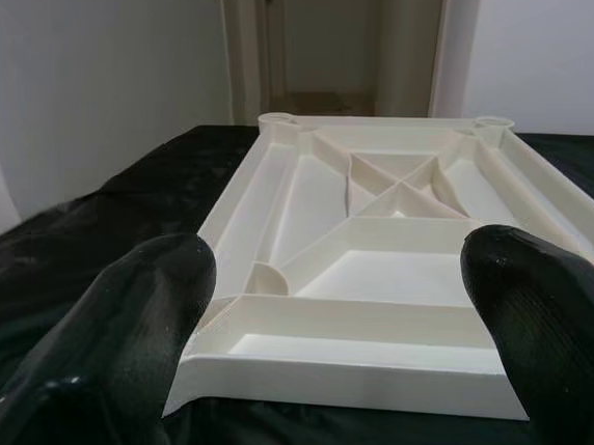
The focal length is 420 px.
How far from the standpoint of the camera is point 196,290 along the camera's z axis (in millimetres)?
90

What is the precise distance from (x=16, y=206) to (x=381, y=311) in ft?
2.31

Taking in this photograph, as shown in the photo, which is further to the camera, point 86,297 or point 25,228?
point 25,228

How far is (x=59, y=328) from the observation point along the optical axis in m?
0.06

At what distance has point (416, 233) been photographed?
12.99 inches

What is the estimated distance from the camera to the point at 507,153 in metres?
0.49

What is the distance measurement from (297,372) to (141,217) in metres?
0.24

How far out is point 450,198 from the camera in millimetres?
390

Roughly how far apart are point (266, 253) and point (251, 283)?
0.171 ft

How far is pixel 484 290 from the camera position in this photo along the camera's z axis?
91 mm

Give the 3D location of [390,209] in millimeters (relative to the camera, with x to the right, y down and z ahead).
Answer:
(85, -12, 375)

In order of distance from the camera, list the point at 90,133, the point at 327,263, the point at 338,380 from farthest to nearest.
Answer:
the point at 90,133, the point at 327,263, the point at 338,380

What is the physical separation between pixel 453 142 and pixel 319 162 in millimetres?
165

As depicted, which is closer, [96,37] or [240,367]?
[240,367]

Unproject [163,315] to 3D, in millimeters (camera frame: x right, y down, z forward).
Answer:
(-23, 16, 74)

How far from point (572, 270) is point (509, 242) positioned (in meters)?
0.02

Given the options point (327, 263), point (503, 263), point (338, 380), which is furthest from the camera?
point (327, 263)

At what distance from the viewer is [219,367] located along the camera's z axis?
0.19 m

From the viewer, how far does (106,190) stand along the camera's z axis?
42.4cm

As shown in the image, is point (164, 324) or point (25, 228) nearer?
point (164, 324)

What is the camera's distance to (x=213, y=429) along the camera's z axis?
0.630 ft

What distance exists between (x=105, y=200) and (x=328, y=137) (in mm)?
266

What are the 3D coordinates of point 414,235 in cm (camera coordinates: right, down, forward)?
(9.3, 1.1, 32.9)
